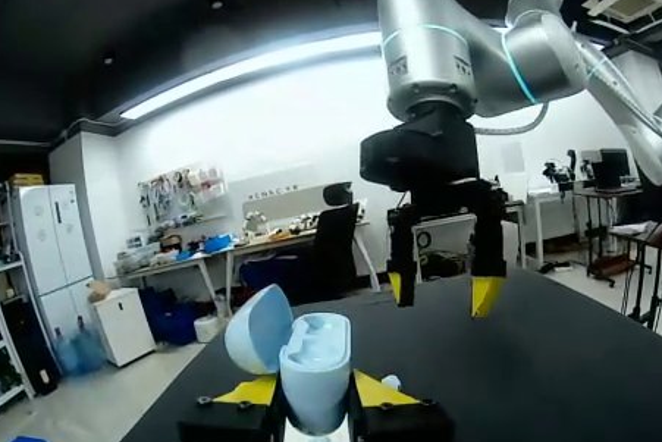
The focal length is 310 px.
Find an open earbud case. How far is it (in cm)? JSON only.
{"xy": [313, 363], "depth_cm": 9.8}
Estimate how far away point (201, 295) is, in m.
3.079
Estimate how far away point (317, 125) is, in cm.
294.6
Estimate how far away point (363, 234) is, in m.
3.061
